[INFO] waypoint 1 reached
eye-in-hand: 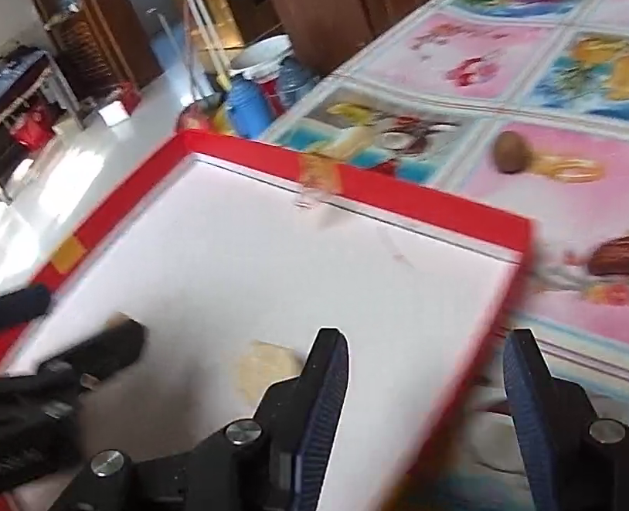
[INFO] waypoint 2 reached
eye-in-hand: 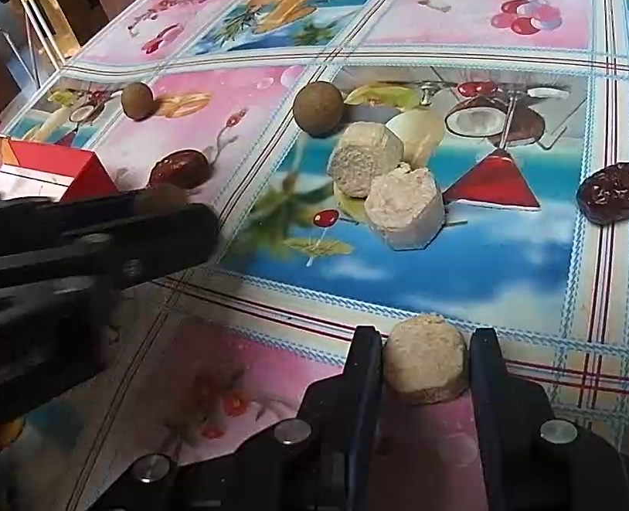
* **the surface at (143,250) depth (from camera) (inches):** 5
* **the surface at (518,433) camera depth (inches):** 3
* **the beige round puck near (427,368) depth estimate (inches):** 4
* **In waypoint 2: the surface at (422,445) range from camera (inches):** 5
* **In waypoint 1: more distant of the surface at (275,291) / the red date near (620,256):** surface at (275,291)
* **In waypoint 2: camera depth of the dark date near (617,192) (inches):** 5
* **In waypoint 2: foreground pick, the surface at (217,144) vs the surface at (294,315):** surface at (294,315)
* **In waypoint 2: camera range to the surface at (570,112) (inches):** 7
